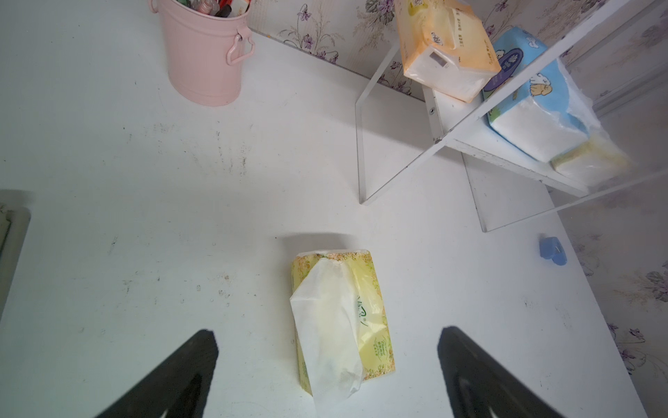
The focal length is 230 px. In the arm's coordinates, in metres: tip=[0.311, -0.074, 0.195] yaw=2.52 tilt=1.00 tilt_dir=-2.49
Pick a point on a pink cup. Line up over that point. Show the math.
Pink cup: at (203, 39)
Going straight down, the gripper lands at: (257, 334)
Error right in the image ≈ -0.106 m
Error up in the image ≈ 0.262 m
Image right, in the arm's axes = (cos(yaw), sin(yaw)) = (cos(2.52), sin(2.52)) = (-0.813, 0.582)
Image up, in the arm's axes = (-sin(yaw), cos(yaw)) = (-0.582, -0.813)
Move = error right · image right + error up · image up = -0.106 · (-0.813, 0.582) + 0.262 · (-0.582, -0.813) = (-0.066, -0.275) m
New position = tip + move = (0.311, -0.074) + (-0.066, -0.275) = (0.245, -0.349) m
Distance to move = √((-0.066)² + (-0.275)²) = 0.283 m
Lined up before moving (within 0.02 m)? 0.283 ≥ 0.02, so no
